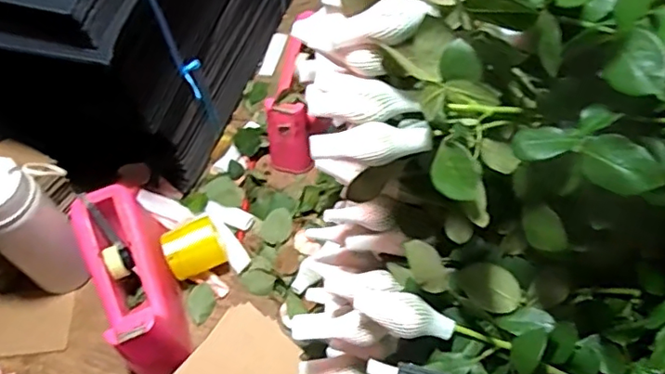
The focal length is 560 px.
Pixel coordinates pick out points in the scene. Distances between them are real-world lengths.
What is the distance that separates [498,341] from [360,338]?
11.4 centimetres

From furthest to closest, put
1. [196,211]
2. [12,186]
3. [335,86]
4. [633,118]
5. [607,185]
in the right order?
[196,211], [12,186], [335,86], [633,118], [607,185]

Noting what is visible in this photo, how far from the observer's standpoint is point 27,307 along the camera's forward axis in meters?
0.688

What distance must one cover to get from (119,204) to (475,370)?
0.419 m

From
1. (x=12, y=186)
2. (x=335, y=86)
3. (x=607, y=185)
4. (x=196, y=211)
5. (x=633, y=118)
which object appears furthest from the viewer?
(x=196, y=211)

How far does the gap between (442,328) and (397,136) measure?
16.4 cm

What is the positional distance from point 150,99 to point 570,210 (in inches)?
17.29

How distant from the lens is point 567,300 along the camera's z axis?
0.457m

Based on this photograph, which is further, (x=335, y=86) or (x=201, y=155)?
(x=201, y=155)

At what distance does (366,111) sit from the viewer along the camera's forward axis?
409 millimetres

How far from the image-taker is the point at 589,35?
36.1 centimetres

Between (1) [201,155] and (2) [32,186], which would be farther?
(1) [201,155]

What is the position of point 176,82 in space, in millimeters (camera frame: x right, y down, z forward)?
(-176, -119, 647)

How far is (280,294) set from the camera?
0.660 metres

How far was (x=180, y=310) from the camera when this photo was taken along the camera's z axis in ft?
2.147

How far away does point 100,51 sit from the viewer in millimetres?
512

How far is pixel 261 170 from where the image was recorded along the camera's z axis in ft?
2.515

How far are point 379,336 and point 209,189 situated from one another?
0.353 meters

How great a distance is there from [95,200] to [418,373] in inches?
16.69

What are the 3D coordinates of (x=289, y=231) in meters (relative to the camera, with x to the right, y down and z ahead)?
(-0.054, 0.056, 0.707)

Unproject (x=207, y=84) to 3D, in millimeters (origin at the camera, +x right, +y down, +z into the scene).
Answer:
(-160, -131, 730)

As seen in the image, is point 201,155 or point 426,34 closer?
point 426,34

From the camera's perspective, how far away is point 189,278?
0.672m
